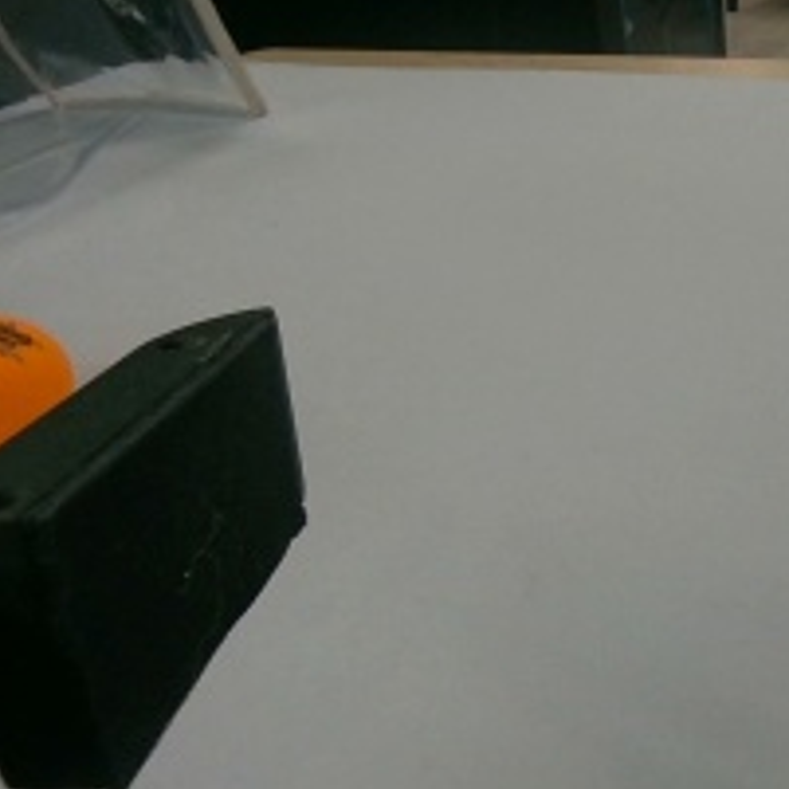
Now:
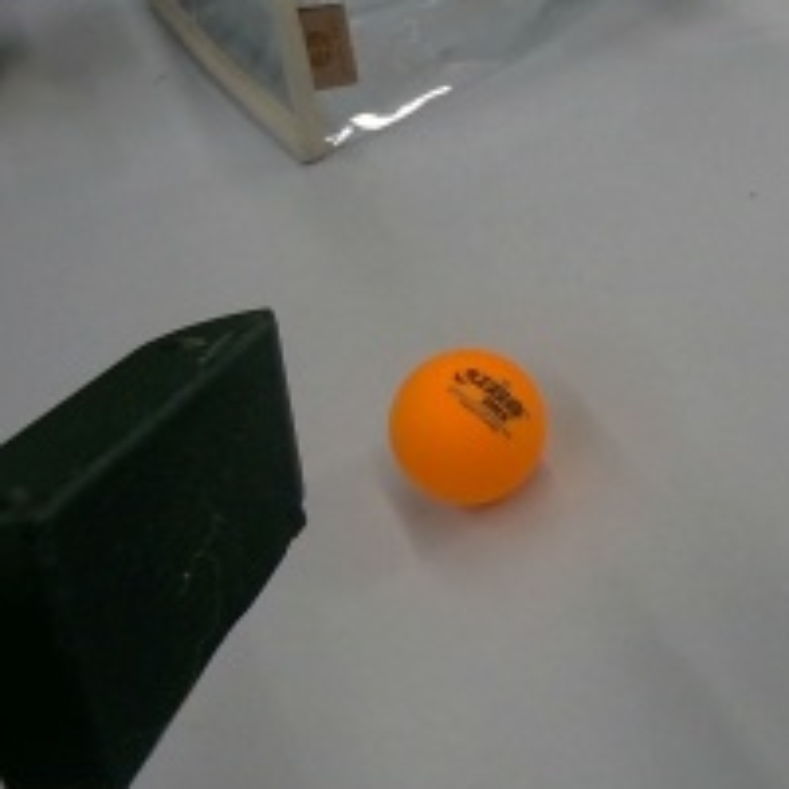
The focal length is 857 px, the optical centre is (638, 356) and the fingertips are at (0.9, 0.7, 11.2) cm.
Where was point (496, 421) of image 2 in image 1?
[3, 348]
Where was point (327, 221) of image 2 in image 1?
out of view
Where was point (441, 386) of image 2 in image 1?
out of view
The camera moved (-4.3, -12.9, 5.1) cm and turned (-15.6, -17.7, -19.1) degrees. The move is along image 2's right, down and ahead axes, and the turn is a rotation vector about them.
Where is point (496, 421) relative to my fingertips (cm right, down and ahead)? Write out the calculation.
Same point in image 1: (3, 348)
Lens distortion: small
Without the rotation = (3, 348) rotated by (15.6, 17.7, 19.1) degrees = (385, -21)
Shift in y = -21 - 421 = -442 px
Pixels from centre = -21 - 356 = -377 px
Depth = (focal length · move down - pixels from centre · move ahead) / shift = (857 · (-12.9) - (-377) · 5.1) / (-442) = (-11055.3 - (-1922.7)) / (-442) = -9132.6 / (-442) = 20.7 cm
Right of the camera = (x - centre x) · depth / focal length = (496 - 638) · 20.7 / 857 = -3.4 cm
Down from the camera = (y - centre y) · depth / focal length = (421 - 356) · 20.7 / 857 = 1.6 cm
Offset = (right, down, depth) - fingertips = (-3.4, 1.6, 20.7) - (0.9, 0.7, 11.2) = (-4.3, 0.9, 9.5) cm
Between the fingers? no
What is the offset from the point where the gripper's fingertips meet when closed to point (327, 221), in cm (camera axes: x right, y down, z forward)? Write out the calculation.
Same point in image 1: out of view, so can't triangulate
Depth by eye ≈ 32.1 cm
Right of the camera = (x - centre x) · depth / focal length = (327 - 638) · 32.1 / 857 = -11.6 cm
Down from the camera = (y - centre y) · depth / focal length = (221 - 356) · 32.1 / 857 = -5.1 cm
Offset = (right, down, depth) - fingertips = (-11.6, -5.1, 32.1) - (0.9, 0.7, 11.2) = (-12.5, -5.8, 20.9) cm
Between the fingers? no
